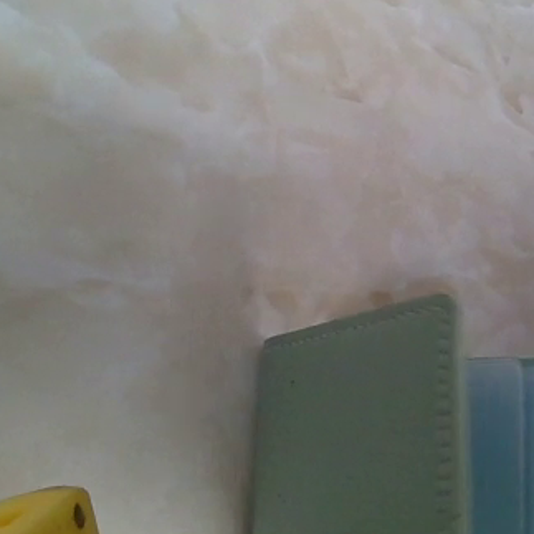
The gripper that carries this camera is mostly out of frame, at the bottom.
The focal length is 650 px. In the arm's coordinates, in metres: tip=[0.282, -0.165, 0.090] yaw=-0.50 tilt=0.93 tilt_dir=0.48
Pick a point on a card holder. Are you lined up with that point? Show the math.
Card holder: at (356, 498)
Going straight down, the gripper lands at: (150, 499)
Offset right in the image ~ 0.024 m
Offset up in the image ~ 0.003 m
Image right, in the arm's axes = (cos(yaw), sin(yaw)) = (cos(-0.50), sin(-0.50)) = (0.878, -0.479)
Image up, in the arm's axes = (-sin(yaw), cos(yaw)) = (0.479, 0.878)
Move = offset right * image right + offset up * image up = 0.024 * (0.878, -0.479) + 0.003 * (0.479, 0.878) = (0.023, -0.009) m
Goal = tip + move = (0.282, -0.165) + (0.023, -0.009) = (0.305, -0.174) m
Length of the move = sqrt(0.023**2 + (-0.009)**2) = 0.025 m
Lined up (within 0.02 m)? 0.025 >= 0.02, so no
